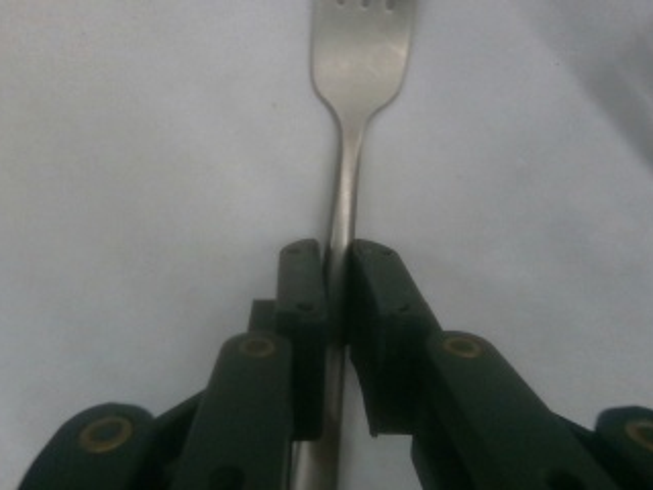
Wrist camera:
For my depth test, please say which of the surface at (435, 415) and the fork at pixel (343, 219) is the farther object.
the fork at pixel (343, 219)
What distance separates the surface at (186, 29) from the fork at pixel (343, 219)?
0.062 metres
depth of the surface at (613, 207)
0.114 metres
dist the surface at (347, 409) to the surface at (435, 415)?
0.035 metres
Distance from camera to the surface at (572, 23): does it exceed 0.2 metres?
no
